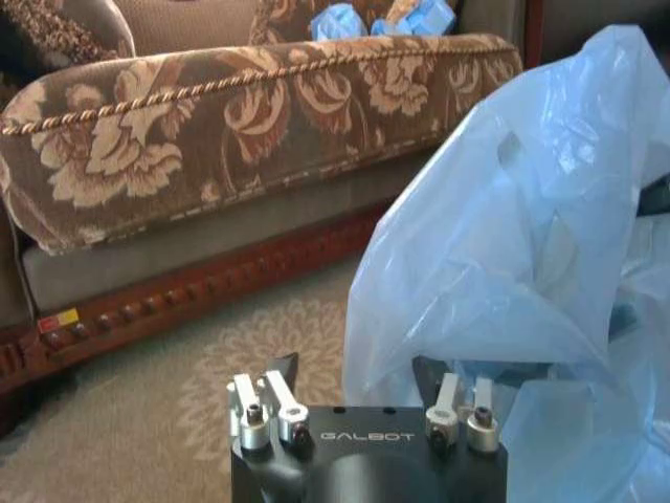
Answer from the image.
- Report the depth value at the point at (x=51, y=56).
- The range from the camera to the point at (x=51, y=56) is 59.8 centimeters.
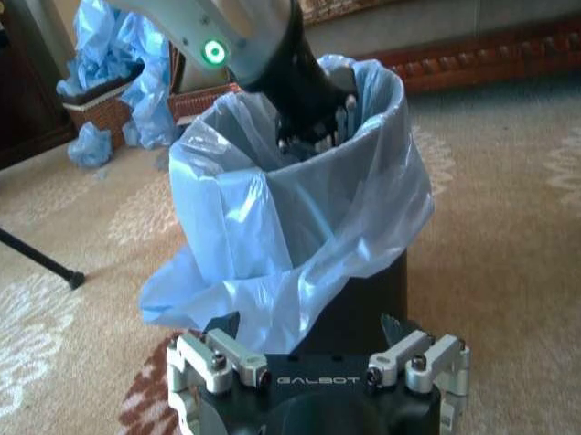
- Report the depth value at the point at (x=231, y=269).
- The range from the camera to the point at (x=231, y=269) is 23.5 centimeters.
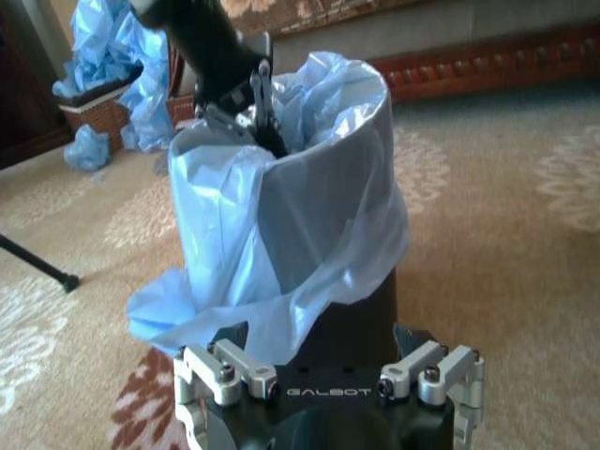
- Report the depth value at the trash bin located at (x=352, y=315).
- The range from the camera to the trash bin located at (x=352, y=315) is 30.3 centimeters.
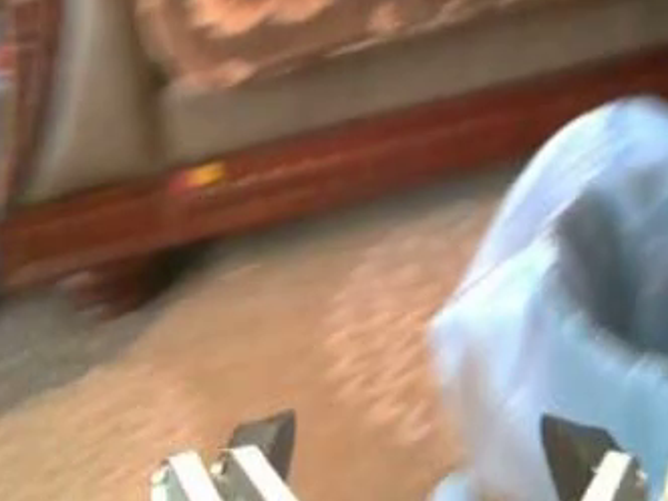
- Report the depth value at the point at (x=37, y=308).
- The range from the camera to the point at (x=37, y=308) is 108.5 centimeters.
